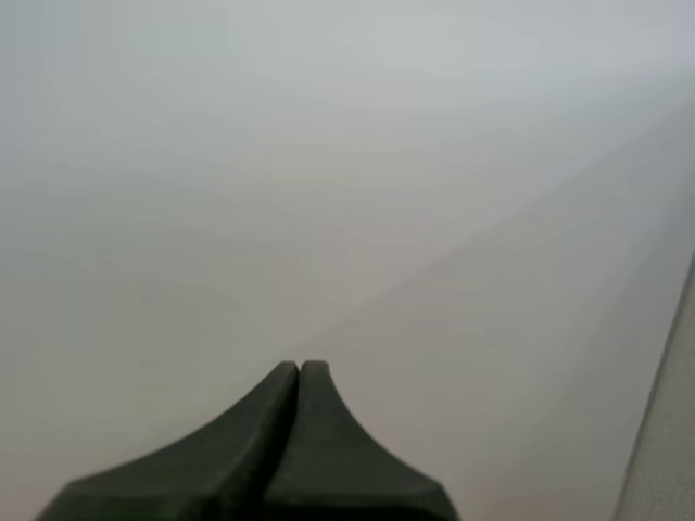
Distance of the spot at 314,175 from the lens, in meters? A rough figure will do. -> 0.44 meters.
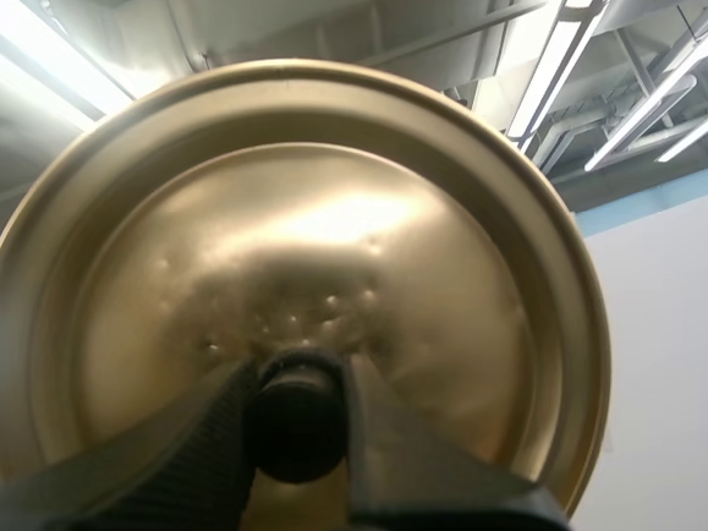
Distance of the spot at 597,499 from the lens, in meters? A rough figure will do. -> 0.43 meters.
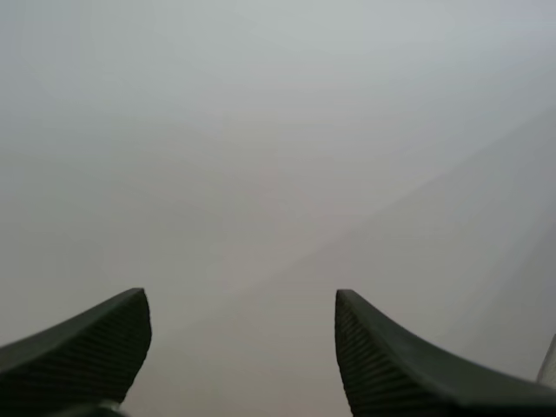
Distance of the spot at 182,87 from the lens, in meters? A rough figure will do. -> 0.33 meters.
